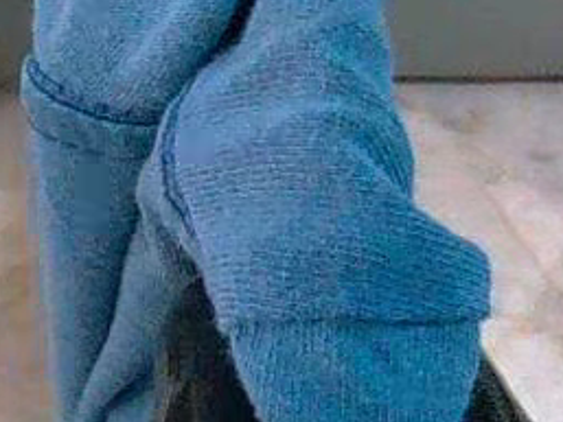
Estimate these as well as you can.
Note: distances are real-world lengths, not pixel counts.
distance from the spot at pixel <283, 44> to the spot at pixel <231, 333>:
3.1 cm
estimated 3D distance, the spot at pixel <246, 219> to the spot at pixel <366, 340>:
1.4 cm
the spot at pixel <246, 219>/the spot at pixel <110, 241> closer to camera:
The spot at pixel <246, 219>
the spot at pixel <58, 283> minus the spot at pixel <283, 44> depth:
3.6 cm
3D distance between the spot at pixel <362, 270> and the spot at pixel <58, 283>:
6.9 cm
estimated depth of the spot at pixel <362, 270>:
6.3 cm
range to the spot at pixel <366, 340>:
6.1 cm
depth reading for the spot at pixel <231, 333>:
6.5 cm
